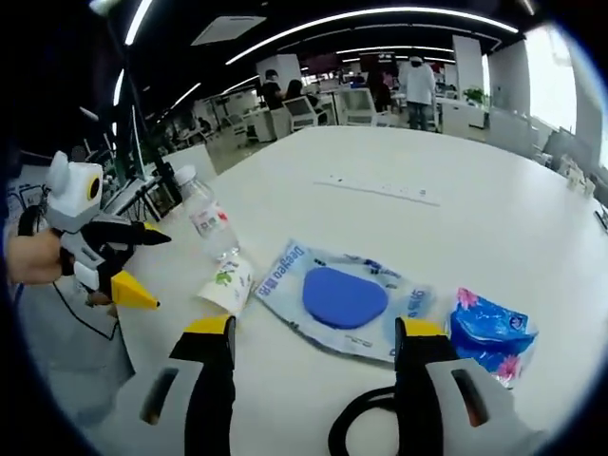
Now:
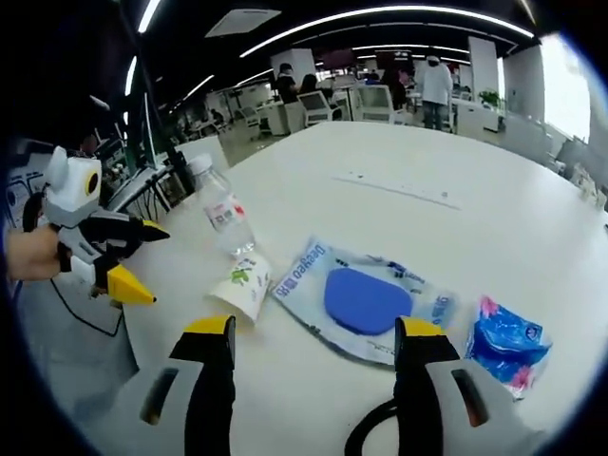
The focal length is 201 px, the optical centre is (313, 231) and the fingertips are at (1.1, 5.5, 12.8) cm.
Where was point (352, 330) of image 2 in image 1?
[330, 324]
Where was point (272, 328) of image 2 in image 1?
[255, 325]
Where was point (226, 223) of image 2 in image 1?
[210, 229]
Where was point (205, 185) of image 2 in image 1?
[192, 195]
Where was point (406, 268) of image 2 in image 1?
[381, 265]
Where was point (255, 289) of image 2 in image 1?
[238, 289]
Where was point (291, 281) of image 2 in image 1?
[271, 281]
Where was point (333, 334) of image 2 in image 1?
[312, 329]
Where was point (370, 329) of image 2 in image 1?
[346, 323]
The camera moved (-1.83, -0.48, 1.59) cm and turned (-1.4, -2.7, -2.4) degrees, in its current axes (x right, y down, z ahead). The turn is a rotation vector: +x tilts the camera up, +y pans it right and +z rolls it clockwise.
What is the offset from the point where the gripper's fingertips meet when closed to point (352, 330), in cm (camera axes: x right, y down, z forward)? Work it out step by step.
In image 1: (330, 324)
Lens distortion: too large to triangulate
Depth by eye ≈ 19.5 cm
Right of the camera ≈ 4.3 cm
Down from the camera ≈ 10.7 cm
Offset = (right, down, depth) − fingertips = (4.3, 10.7, 19.5) − (1.1, 5.5, 12.8) = (3.2, 5.2, 6.7) cm
Would closing now pinch that exact spot? no
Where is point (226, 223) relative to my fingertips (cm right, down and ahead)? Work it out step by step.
In image 1: (210, 229)
Lens distortion: small
Corrected for the turn = (210, 229) rotated by (1.4, 2.7, 2.4) degrees = (222, 220)
Disparity in x = 222 − 226 = -4 px, too small to triangulate
Depth by eye ≈ 27.5 cm
Right of the camera ≈ -12.7 cm
Down from the camera ≈ -1.1 cm
Offset = (right, down, depth) − fingertips = (-12.7, -1.1, 27.5) − (1.1, 5.5, 12.8) = (-13.8, -6.6, 14.7) cm
Would closing now pinch that exact spot? no
